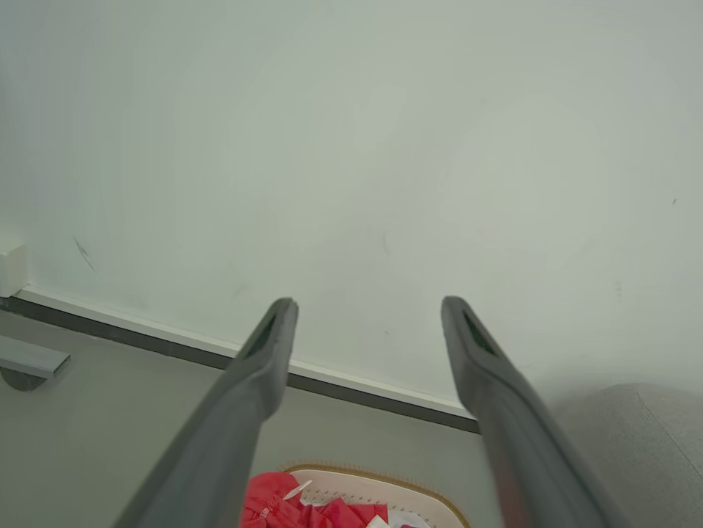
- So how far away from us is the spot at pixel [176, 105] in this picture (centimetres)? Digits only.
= 49.9
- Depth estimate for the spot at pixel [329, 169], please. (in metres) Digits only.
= 0.533
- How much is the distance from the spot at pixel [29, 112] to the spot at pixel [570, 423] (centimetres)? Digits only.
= 99.0
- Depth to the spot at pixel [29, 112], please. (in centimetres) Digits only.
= 50.5
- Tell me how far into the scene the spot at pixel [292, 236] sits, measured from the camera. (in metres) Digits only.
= 0.585
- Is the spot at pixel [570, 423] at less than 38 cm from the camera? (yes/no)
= No
